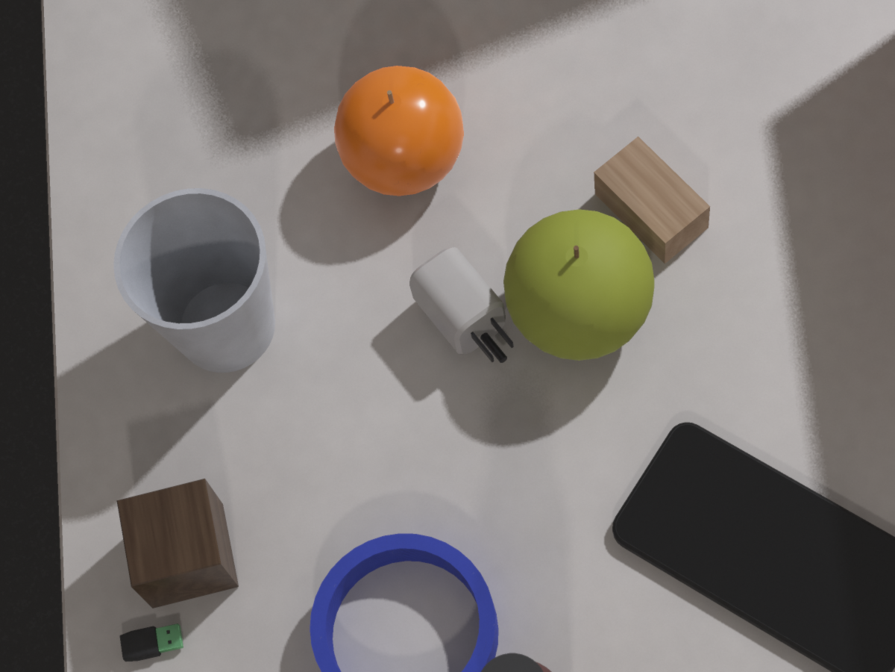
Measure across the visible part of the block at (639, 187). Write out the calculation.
Actual size ≈ 6.1 cm
Opposite edges: (610, 158), (692, 240)
Apparent size = sqrt((692 - 610)^2 + (240 - 158)^2) = 116 px
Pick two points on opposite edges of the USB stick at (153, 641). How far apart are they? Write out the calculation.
Actual size ≈ 3.0 cm
Opposite edges: (122, 648), (181, 635)
Apparent size = sqrt((181 - 122)^2 + (648 - 635)^2) = 60 px
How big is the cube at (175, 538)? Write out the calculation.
Actual size ≈ 5.9 cm
Opposite edges: (163, 489), (190, 598)
Apparent size = sqrt((190 - 163)^2 + (598 - 489)^2) = 112 px
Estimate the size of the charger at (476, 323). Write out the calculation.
Actual size ≈ 6.6 cm
Opposite edges: (426, 261), (506, 359)
Apparent size = sqrt((506 - 426)^2 + (359 - 261)^2) = 127 px
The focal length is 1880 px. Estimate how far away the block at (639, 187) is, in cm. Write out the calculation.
Depth = focal length * actual size / apparent size = 1880 * 6.1 / 116 = 98.9 cm
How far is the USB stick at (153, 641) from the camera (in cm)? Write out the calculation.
Depth = focal length * actual size / apparent size = 1880 * 3.0 / 60 = 94.0 cm
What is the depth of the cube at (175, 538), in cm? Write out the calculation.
Depth = focal length * actual size / apparent size = 1880 * 5.9 / 112 = 99.0 cm
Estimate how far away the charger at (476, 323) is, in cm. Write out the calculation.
Depth = focal length * actual size / apparent size = 1880 * 6.6 / 127 = 97.7 cm
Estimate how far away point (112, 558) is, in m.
0.975
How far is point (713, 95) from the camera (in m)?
1.043
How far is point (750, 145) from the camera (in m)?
1.029
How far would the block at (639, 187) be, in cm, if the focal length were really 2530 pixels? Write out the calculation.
Depth = focal length * actual size / apparent size = 2530 * 6.1 / 116 = 133.0 cm
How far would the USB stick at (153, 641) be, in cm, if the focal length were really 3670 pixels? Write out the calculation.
Depth = focal length * actual size / apparent size = 3670 * 3.0 / 60 = 183.5 cm
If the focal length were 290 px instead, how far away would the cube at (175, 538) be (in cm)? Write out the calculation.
Depth = focal length * actual size / apparent size = 290 * 5.9 / 112 = 15.3 cm
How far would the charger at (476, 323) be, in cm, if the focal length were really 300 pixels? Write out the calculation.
Depth = focal length * actual size / apparent size = 300 * 6.6 / 127 = 15.6 cm
